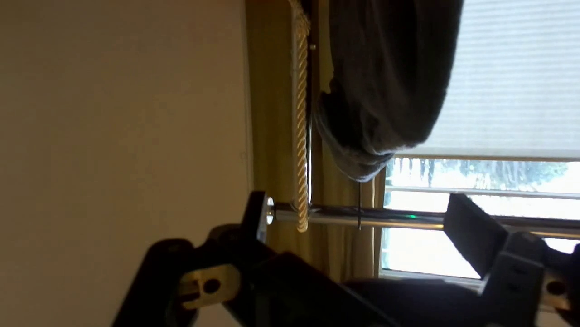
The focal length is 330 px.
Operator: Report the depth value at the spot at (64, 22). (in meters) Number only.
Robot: 1.378
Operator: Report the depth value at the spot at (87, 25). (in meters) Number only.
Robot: 1.370
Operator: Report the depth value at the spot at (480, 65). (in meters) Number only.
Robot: 1.118
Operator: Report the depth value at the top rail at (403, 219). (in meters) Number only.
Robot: 0.396
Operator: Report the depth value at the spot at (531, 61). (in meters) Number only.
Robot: 1.085
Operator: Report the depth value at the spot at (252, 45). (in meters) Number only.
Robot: 1.172
